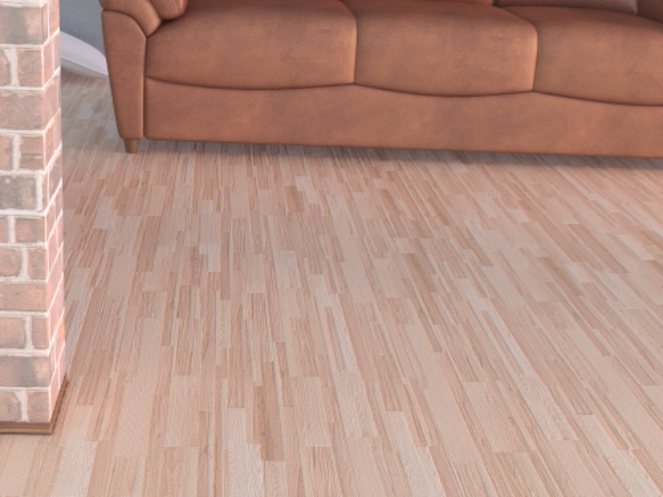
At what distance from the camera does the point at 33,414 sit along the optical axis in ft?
5.95

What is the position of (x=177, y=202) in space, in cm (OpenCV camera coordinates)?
(-42, -12, 316)

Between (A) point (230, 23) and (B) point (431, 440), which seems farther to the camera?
(A) point (230, 23)

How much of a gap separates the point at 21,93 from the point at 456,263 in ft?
4.50

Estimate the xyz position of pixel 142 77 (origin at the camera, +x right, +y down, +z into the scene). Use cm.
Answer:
(-57, -52, 357)

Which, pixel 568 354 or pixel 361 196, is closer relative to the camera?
pixel 568 354

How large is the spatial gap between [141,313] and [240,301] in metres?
0.22

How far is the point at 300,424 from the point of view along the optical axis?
1.91m

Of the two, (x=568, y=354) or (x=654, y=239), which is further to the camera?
(x=654, y=239)

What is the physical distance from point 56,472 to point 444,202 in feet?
5.99

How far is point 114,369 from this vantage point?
2079 millimetres

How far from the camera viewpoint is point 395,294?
255 cm

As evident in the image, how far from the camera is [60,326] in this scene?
75.8 inches

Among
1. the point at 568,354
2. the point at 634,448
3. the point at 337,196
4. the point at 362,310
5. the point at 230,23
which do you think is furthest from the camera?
the point at 230,23

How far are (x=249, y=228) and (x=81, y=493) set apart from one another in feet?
4.51

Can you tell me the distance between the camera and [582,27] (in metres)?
3.69

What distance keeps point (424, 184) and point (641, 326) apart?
116 cm

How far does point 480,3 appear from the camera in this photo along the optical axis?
4.20 metres

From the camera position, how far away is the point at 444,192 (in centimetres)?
342

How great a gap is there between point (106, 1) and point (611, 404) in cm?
209

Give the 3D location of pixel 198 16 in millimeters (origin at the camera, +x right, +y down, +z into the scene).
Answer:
(-403, -699, 3564)

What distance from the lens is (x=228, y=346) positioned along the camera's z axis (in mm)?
2213

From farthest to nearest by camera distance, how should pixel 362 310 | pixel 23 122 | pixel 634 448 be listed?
pixel 362 310 > pixel 634 448 > pixel 23 122
